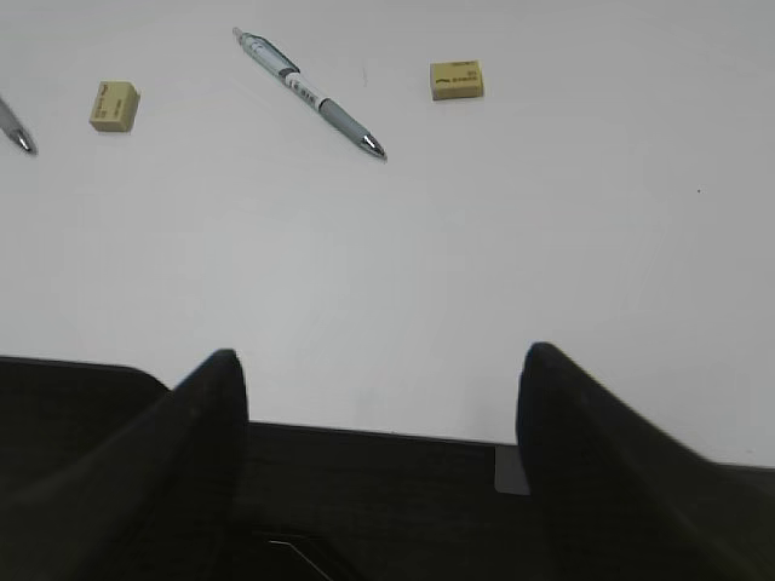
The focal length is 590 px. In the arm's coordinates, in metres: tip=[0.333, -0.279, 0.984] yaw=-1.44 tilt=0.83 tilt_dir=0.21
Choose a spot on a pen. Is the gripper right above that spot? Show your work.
Pen: at (262, 51)
Spot straight below the gripper: (421, 506)
Error right in the picture ≈ -0.092 m
Error up in the picture ≈ 0.271 m
Picture right, in the arm's axes = (cos(yaw), sin(yaw)) = (cos(-1.44), sin(-1.44)) = (0.130, -0.991)
Picture up, in the arm's axes = (-sin(yaw), cos(yaw)) = (0.991, 0.130)
Move = error right * picture right + error up * picture up = -0.092 * (0.130, -0.991) + 0.271 * (0.991, 0.130) = (0.257, 0.126) m
Goal = tip + move = (0.333, -0.279) + (0.257, 0.126) = (0.590, -0.153) m
Length of the move = sqrt(0.257^2 + 0.126^2) = 0.286 m
Lined up (within 0.02 m)? 0.286 >= 0.02, so no
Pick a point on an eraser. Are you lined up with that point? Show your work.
Eraser: at (114, 109)
Spot straight below the gripper: (421, 506)
Error right in the picture ≈ -0.184 m
Error up in the picture ≈ 0.225 m
Picture right, in the arm's axes = (cos(yaw), sin(yaw)) = (cos(-1.44), sin(-1.44)) = (0.130, -0.991)
Picture up, in the arm's axes = (-sin(yaw), cos(yaw)) = (0.991, 0.130)
Move = error right * picture right + error up * picture up = -0.184 * (0.130, -0.991) + 0.225 * (0.991, 0.130) = (0.199, 0.212) m
Goal = tip + move = (0.333, -0.279) + (0.199, 0.212) = (0.532, -0.067) m
Length of the move = sqrt(0.199^2 + 0.212^2) = 0.291 m
Lined up (within 0.02 m)? 0.291 >= 0.02, so no
